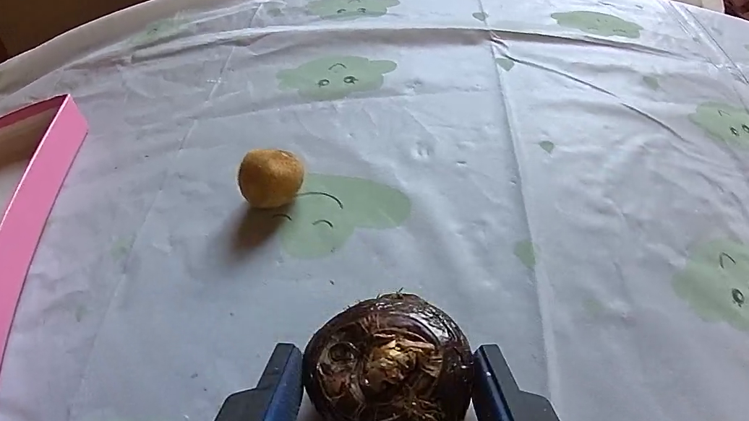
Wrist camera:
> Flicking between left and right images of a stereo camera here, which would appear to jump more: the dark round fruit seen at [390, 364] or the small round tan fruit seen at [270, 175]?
The dark round fruit.
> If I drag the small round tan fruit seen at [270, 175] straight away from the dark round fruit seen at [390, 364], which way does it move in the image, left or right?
Left.
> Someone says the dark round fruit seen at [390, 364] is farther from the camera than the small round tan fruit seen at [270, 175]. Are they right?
No.
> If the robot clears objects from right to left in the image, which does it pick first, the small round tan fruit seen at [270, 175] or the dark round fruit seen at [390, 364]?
The dark round fruit.
